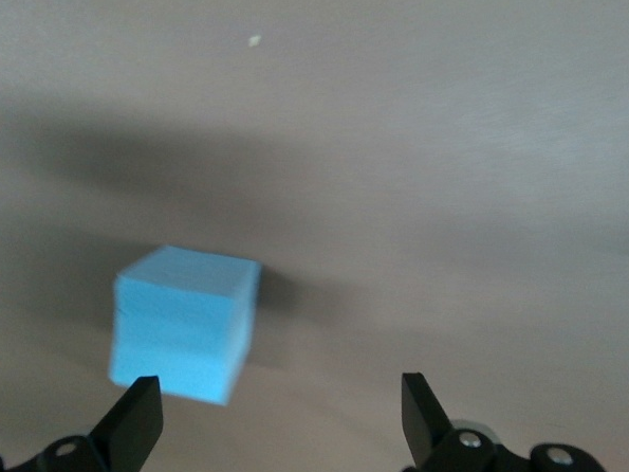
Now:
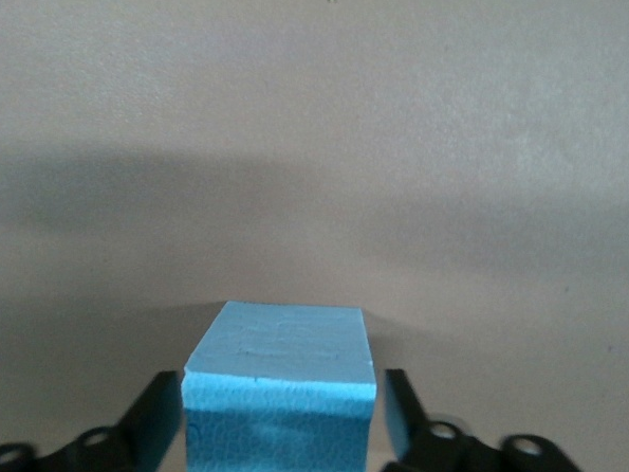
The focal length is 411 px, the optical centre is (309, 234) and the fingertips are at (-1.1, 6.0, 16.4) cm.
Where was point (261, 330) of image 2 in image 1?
[179, 263]
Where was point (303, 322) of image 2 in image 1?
[212, 263]
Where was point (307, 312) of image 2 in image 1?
[218, 258]
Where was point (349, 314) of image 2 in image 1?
[244, 263]
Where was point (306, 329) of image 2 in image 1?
[210, 267]
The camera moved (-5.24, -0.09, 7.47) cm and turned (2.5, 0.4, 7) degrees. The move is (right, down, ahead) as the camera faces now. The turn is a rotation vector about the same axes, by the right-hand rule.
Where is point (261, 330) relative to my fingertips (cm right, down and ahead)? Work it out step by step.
Match in image 1: (179, 263)
Lens distortion: small
Corrected for the turn = (179, 263) rotated by (-2.5, -0.4, -7) degrees = (181, 297)
Parallax in x = 181 - 261 = -80 px
Pixels from centre = 181 - 309 = -128 px
Depth = (focal length * move right - pixels from centre * move ahead) / parallax = (411 * (-5.24) - (-128) * 7.47) / (-80) = (-2153.64 - (-956.16)) / (-80) = -1197.48 / (-80) = 15.0 cm
Right of the camera = (x - centre x) * depth / focal length = (261 - 309) * 15.0 / 411 = -1.8 cm
Down from the camera = (y - centre y) * depth / focal length = (330 - 234) * 15.0 / 411 = 3.5 cm
From the fingertips = (right, down, depth) - fingertips = (-1.8, 3.5, 15.0) - (-1.1, 6.0, 16.4) = (-0.7, -2.5, -1.4) cm
Between the fingers? no
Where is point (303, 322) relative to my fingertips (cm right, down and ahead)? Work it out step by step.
Match in image 1: (212, 263)
Lens distortion: small
Corrected for the turn = (212, 263) rotated by (-2.5, -0.4, -7) degrees = (214, 293)
Parallax in x = 214 - 303 = -89 px
Pixels from centre = 214 - 309 = -95 px
Depth = (focal length * move right - pixels from centre * move ahead) / parallax = (411 * (-5.24) - (-95) * 7.47) / (-89) = (-2153.64 - (-709.65)) / (-89) = -1443.99 / (-89) = 16.2 cm
Right of the camera = (x - centre x) * depth / focal length = (303 - 309) * 16.2 / 411 = -0.2 cm
Down from the camera = (y - centre y) * depth / focal length = (322 - 234) * 16.2 / 411 = 3.5 cm
From the fingertips = (right, down, depth) - fingertips = (-0.2, 3.5, 16.2) - (-1.1, 6.0, 16.4) = (0.9, -2.5, -0.2) cm
Between the fingers? no
